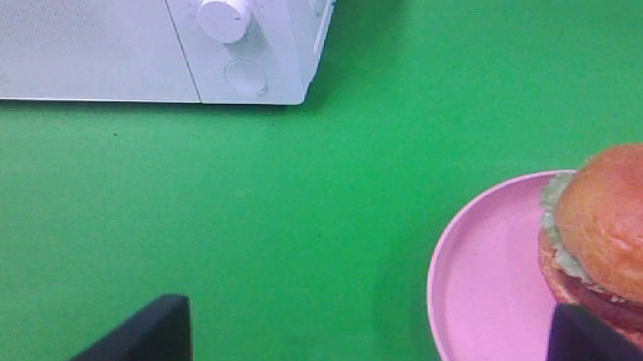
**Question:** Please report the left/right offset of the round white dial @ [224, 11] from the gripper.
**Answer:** The left/right gap between the gripper fingers and the round white dial @ [224, 11] measures 10.2 centimeters to the left.

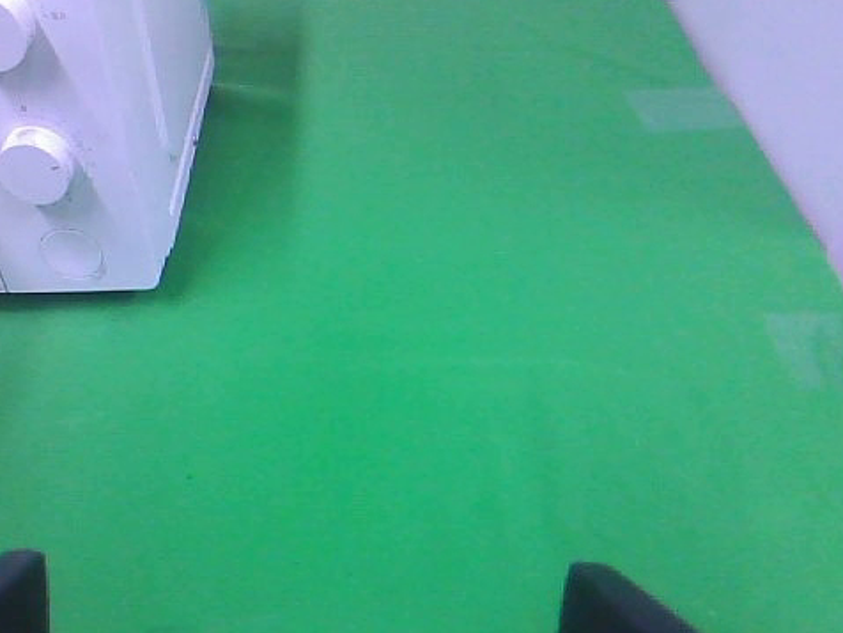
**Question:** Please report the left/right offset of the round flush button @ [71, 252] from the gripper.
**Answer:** The left/right gap between the gripper fingers and the round flush button @ [71, 252] measures 12.8 centimeters to the left.

